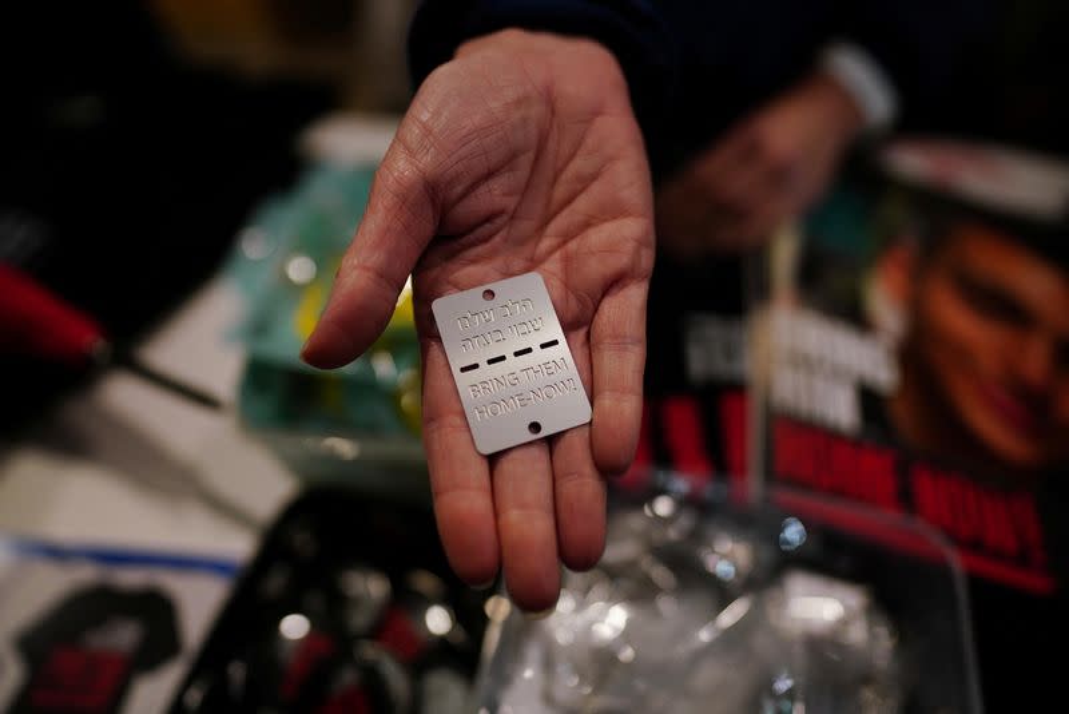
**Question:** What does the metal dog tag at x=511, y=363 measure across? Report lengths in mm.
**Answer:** 33 mm

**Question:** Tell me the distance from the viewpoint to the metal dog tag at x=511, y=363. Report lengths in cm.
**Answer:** 21.9 cm

